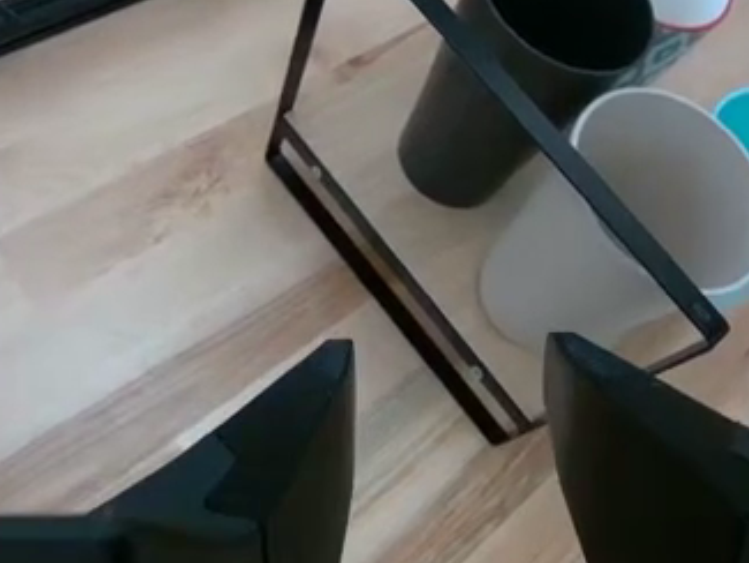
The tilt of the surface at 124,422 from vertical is 90°.
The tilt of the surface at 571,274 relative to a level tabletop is 82°.
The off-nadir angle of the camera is 27°.
